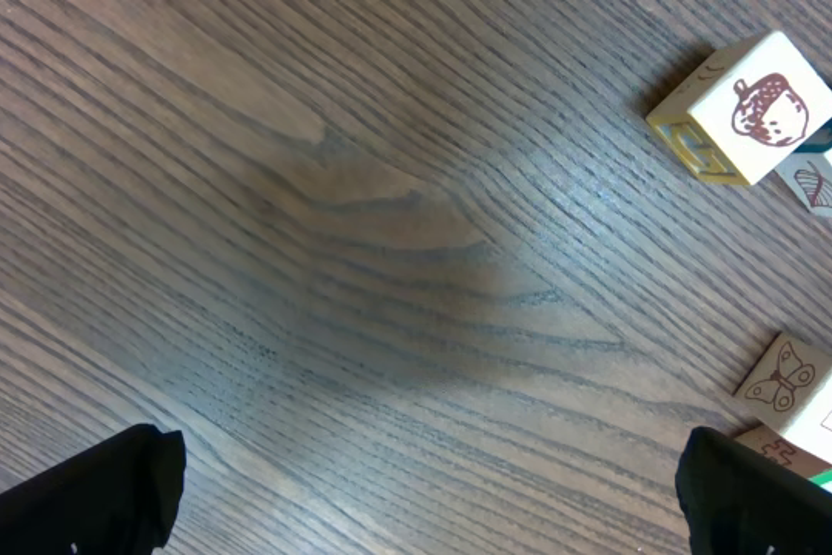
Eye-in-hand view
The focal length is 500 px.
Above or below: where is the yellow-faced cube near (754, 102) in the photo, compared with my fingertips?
above
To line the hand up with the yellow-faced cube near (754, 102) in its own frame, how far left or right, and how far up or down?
right by 9.6 cm, then up by 5.6 cm
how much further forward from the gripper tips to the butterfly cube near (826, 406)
5.4 cm
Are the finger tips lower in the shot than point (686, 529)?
no
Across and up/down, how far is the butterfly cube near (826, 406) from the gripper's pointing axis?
right by 13.4 cm, then down by 3.4 cm
